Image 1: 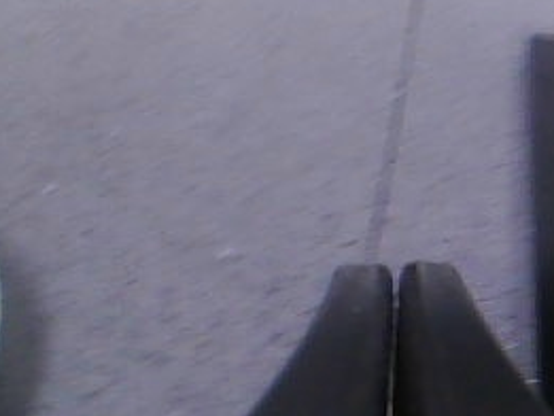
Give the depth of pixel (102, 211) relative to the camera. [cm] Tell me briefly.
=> 42.0 centimeters.
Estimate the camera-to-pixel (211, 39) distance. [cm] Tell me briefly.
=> I'd say 52.1 centimeters.
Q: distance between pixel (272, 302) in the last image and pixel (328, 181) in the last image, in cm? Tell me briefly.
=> roughly 7.2 centimeters
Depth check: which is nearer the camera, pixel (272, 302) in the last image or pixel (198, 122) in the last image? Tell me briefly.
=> Pixel (272, 302) in the last image.
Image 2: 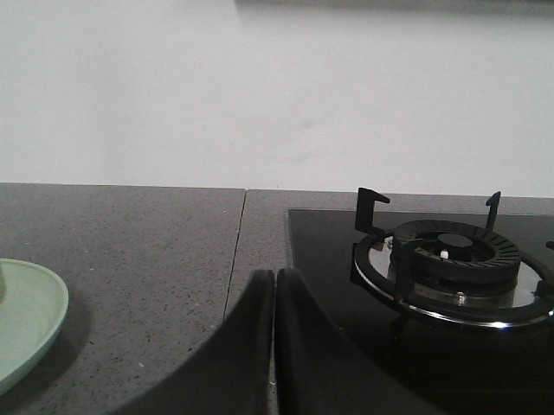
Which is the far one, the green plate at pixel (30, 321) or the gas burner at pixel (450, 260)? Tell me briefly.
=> The gas burner, it's more distant.
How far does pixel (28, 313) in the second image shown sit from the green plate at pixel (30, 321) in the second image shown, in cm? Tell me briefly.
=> Just about 1.1 centimeters.
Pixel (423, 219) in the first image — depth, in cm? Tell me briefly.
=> 41.3 centimeters, roughly.
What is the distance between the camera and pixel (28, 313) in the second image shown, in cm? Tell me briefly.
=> Depth: 32.0 centimeters.
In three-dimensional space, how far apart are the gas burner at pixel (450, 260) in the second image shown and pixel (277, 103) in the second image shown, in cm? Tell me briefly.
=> Approximately 35.7 centimeters.
